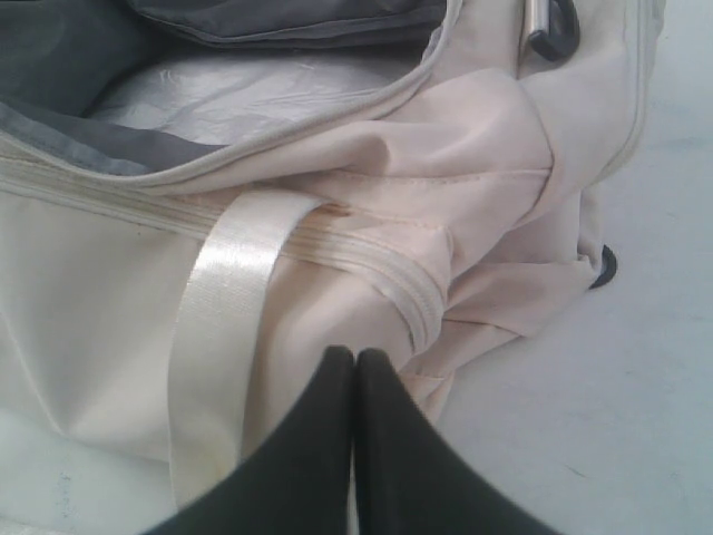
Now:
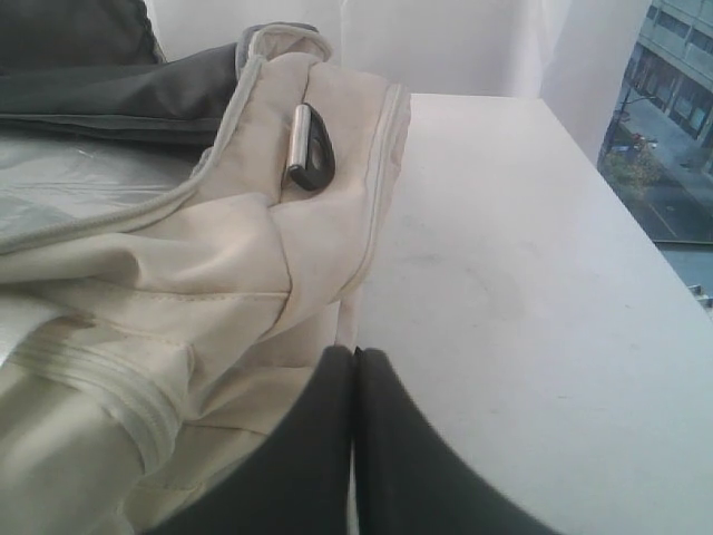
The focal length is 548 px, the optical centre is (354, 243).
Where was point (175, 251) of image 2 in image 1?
[422, 133]
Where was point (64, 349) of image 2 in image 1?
[328, 235]
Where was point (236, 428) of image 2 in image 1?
[481, 323]
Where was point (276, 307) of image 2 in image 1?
[536, 186]
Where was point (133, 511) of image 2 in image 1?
hidden
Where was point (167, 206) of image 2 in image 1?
[405, 91]
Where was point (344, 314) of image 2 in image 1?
[585, 209]
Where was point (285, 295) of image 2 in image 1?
[546, 173]
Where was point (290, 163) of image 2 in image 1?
[530, 30]
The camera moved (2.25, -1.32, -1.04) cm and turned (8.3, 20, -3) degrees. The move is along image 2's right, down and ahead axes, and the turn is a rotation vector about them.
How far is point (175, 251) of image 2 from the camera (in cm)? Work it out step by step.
Match in image 1: (422, 133)
Lens distortion: small
Corrected for the turn = (422, 133) rotated by (-8.3, -20, 3) degrees = (232, 212)
Disparity in x = 232 − 175 = 57 px
Pixels from centre = 232 − 354 = -122 px
Depth = (focal length × move right − pixels from centre × move ahead) / disparity = (548 × 2.25 − (-122) × (-1.04)) / 57 = (1233 − 126.88) / 57 = 1106.12 / 57 = 19.4 cm
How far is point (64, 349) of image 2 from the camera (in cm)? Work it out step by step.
Match in image 1: (328, 235)
Lens distortion: small
Corrected for the turn = (328, 235) rotated by (-8.3, -20, 3) degrees = (121, 311)
Disparity in x = 121 − 64 = 57 px
Pixels from centre = 121 − 354 = -233 px
Depth = (focal length × move right − pixels from centre × move ahead) / disparity = (548 × 2.25 − (-233) × (-1.04)) / 57 = (1233 − 242.32) / 57 = 990.68 / 57 = 17.4 cm
